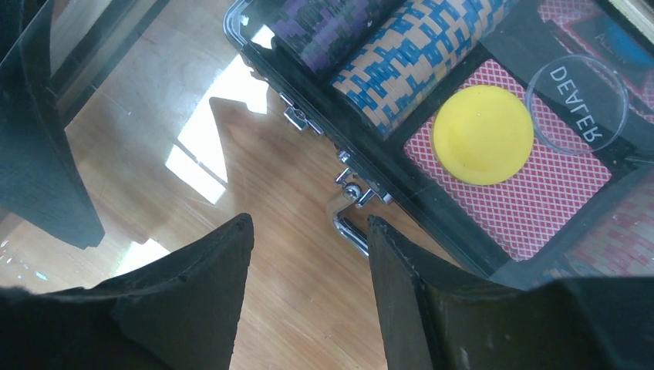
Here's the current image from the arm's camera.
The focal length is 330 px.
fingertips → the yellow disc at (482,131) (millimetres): 96
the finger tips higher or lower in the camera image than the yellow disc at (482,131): lower
